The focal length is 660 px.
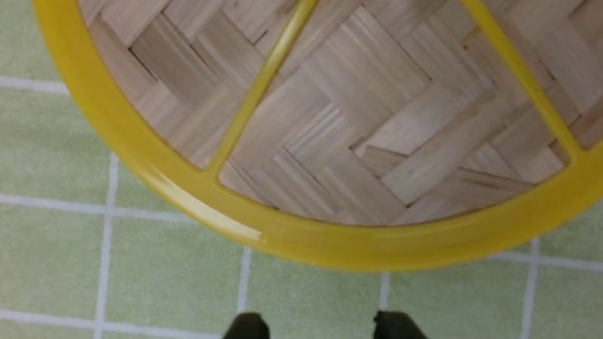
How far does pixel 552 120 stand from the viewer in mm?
193

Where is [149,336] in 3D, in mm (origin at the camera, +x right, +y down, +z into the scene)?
(-50, 55, 217)

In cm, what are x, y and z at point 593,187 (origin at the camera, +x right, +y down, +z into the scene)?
(8.6, 0.5, 19.6)

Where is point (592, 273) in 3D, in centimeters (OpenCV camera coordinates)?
(9.3, 3.3, 21.1)

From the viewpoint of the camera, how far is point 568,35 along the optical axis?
0.626 feet

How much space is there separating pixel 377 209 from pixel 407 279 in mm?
32

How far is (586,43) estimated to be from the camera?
0.192m

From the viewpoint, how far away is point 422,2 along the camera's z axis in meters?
0.188

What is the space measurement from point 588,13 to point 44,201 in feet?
0.580

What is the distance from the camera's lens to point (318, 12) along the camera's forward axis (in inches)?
7.46

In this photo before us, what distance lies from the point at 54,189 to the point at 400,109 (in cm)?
11.5

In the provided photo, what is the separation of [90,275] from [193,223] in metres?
0.038

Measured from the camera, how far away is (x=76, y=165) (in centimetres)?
21.8

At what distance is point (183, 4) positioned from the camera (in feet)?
0.642

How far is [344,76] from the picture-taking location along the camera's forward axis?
19.1cm

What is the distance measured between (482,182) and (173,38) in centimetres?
10.0

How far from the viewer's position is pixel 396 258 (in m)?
0.198
